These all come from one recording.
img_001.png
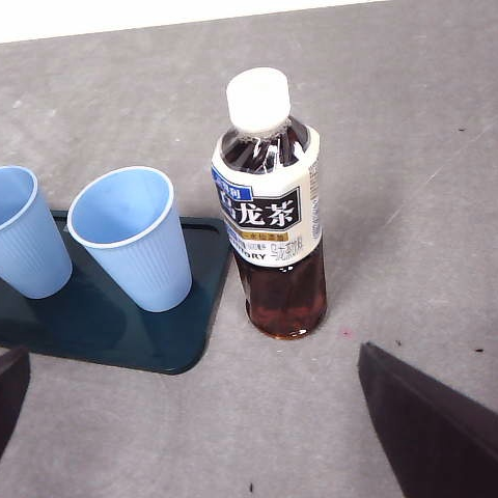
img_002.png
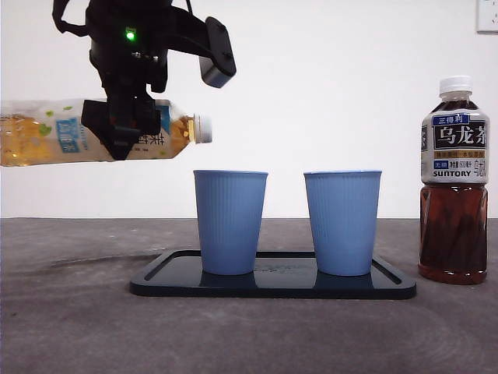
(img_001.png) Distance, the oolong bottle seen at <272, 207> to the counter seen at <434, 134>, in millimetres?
307

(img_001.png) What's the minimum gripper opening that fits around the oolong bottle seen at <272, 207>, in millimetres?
55

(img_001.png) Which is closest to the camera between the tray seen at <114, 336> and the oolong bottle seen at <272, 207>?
oolong bottle

